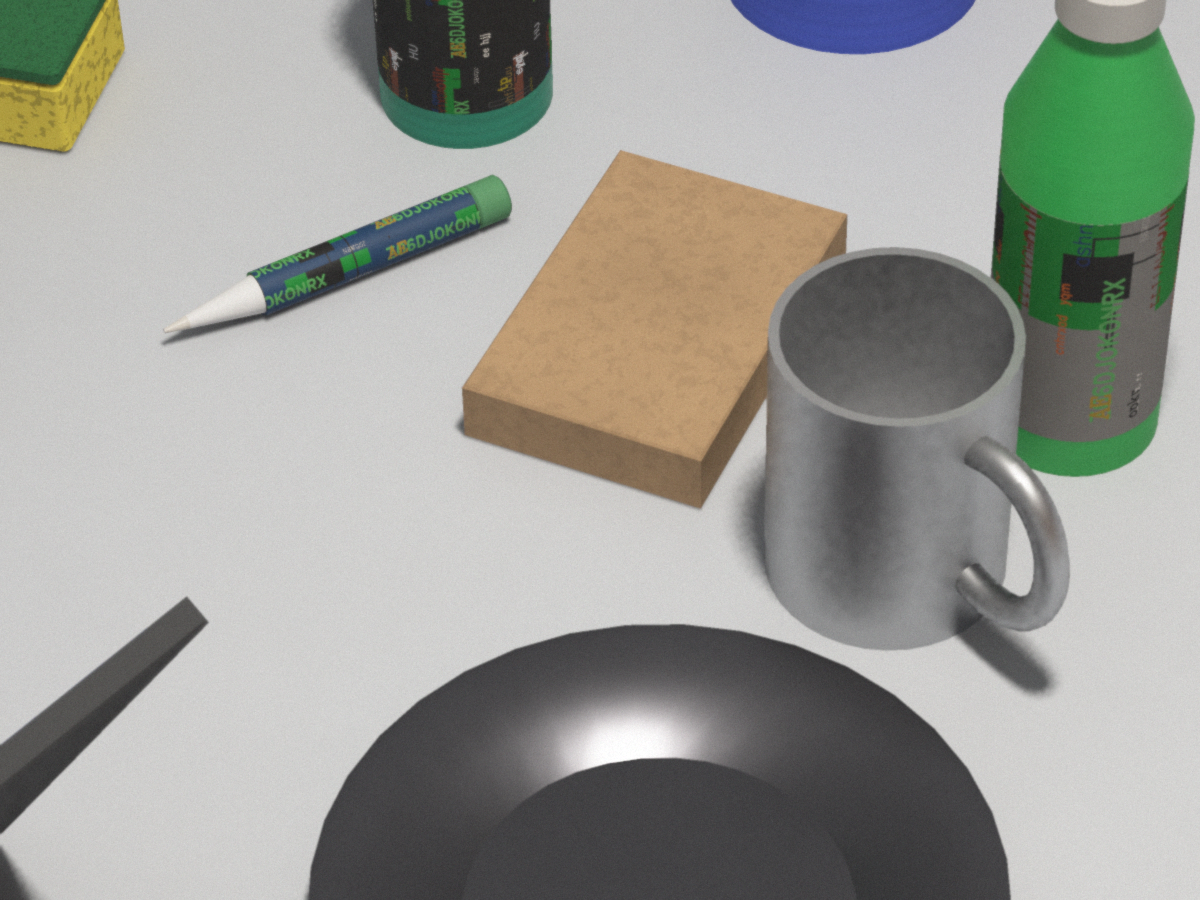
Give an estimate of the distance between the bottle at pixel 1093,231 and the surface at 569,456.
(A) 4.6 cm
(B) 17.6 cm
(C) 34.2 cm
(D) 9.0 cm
(B) 17.6 cm
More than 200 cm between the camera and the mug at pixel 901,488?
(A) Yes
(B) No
(B) No
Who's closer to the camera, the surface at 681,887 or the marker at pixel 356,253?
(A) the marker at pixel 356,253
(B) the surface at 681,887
(B) the surface at 681,887
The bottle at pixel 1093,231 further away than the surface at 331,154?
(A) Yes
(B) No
(B) No
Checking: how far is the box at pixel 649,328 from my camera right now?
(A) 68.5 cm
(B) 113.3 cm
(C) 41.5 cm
(B) 113.3 cm
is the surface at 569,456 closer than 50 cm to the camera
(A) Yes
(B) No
(B) No
